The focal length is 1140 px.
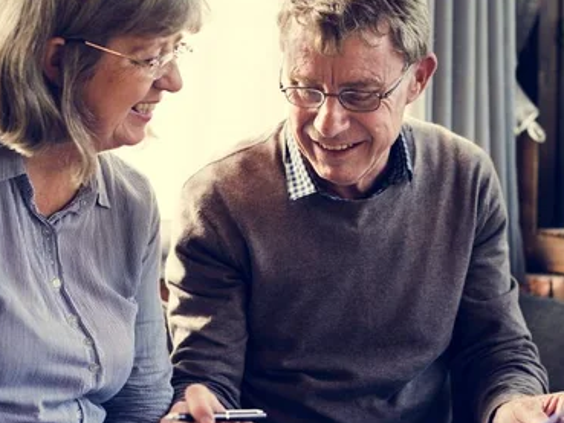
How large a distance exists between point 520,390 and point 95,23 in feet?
2.78

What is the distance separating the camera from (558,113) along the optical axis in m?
2.84

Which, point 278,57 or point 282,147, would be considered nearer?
point 282,147

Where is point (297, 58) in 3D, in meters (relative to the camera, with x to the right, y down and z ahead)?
(0.02, -0.24, 1.79)

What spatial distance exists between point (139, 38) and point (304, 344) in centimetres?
59

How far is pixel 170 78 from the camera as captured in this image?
1623 millimetres

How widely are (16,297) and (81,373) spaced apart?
0.15 m

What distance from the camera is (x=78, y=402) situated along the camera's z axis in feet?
5.11

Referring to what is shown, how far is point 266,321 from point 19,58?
62 cm

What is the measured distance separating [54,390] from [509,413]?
65 centimetres

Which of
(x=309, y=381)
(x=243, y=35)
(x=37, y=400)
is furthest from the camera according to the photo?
(x=243, y=35)

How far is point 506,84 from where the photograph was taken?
2772 mm

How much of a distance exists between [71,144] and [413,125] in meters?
0.73

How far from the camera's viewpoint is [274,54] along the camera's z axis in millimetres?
2513

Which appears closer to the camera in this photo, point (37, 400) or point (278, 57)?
point (37, 400)

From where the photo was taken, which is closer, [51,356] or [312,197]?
[51,356]

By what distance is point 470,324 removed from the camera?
1.93 m

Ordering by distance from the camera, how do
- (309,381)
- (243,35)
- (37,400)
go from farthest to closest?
1. (243,35)
2. (309,381)
3. (37,400)

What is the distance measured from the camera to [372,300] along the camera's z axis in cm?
187

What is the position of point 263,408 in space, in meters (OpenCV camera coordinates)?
(-0.03, 0.33, 1.88)

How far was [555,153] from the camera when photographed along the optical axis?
2854 millimetres

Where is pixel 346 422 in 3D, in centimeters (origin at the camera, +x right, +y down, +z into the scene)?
(10, 34, 184)

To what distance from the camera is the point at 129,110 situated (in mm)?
1594
